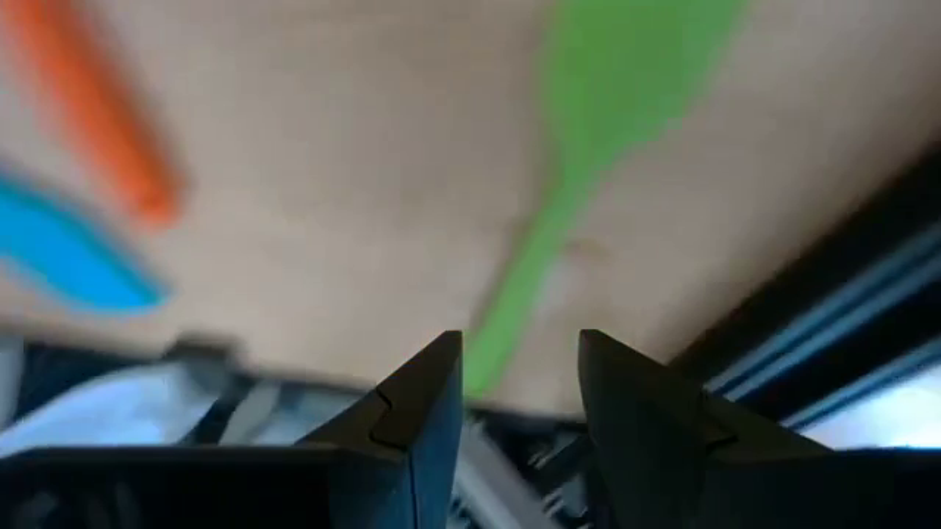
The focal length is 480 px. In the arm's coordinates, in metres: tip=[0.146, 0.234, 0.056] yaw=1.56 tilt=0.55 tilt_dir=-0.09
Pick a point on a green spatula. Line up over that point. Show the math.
Green spatula: at (596, 147)
Going straight down, the gripper lands at: (517, 183)
Offset right in the picture ≈ 0.021 m
Offset up in the picture ≈ 0.014 m
Picture right, in the arm's axes = (cos(yaw), sin(yaw)) = (cos(1.56), sin(1.56)) = (0.011, 1.000)
Picture up, in the arm's axes = (-sin(yaw), cos(yaw)) = (-1.000, 0.011)
Move = offset right * picture right + offset up * picture up = 0.021 * (0.011, 1.000) + 0.014 * (-1.000, 0.011) = (-0.014, 0.021) m
Goal = tip + move = (0.146, 0.234) + (-0.014, 0.021) = (0.132, 0.255) m
Length of the move = sqrt((-0.014)^2 + 0.021^2) = 0.025 m
Already lined up (within 0.02 m)? 0.025 >= 0.02, so no
